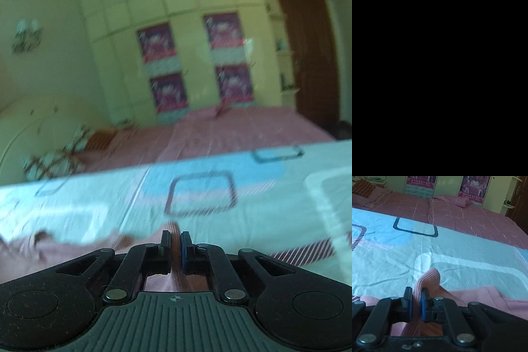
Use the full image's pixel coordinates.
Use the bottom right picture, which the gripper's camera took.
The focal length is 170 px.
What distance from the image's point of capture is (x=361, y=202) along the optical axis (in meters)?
1.12

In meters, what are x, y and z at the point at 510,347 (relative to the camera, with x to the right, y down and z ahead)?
(0.029, 0.033, 0.056)

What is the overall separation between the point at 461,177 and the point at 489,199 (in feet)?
1.78

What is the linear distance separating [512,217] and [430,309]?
3275 millimetres

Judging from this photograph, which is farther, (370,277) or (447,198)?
(447,198)

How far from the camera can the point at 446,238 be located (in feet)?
1.24

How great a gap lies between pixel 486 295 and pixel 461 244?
167mm

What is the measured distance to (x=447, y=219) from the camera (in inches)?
44.99

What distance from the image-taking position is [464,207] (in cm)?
156.0

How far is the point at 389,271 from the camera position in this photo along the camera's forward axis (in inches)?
9.40

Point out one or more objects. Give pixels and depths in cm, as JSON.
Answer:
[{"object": "small pink garment", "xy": [521, 307], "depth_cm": 24.3}, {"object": "pink checked sheet", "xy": [465, 216], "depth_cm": 135.3}, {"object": "bed cover", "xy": [354, 256], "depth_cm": 23.7}]

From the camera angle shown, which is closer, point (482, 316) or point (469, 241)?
point (482, 316)

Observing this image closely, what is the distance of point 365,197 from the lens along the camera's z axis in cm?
123.5

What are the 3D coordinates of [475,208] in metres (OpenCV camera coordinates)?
(0.397, -0.580, 1.674)

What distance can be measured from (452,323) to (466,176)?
92.42 inches

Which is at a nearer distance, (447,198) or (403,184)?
(447,198)

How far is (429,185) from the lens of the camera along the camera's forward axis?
2.08m

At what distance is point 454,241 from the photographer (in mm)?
378
